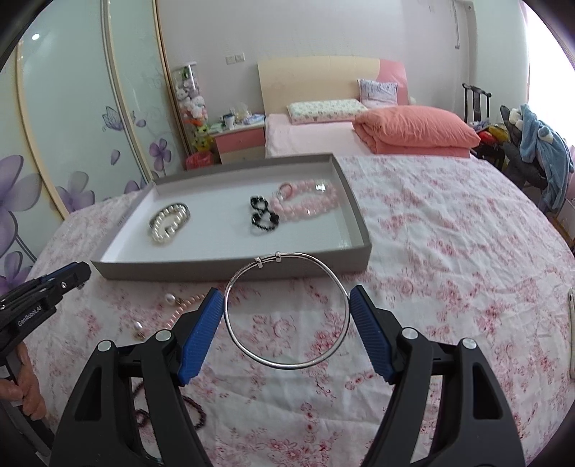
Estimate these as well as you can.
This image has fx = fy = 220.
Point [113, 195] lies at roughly 103.4cm from the camera.
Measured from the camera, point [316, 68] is 164.0cm away.
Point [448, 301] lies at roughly 15.6cm from the camera.
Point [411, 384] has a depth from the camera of 4.4cm.
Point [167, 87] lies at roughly 159.1cm from the camera.
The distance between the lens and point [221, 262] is 18.4cm.
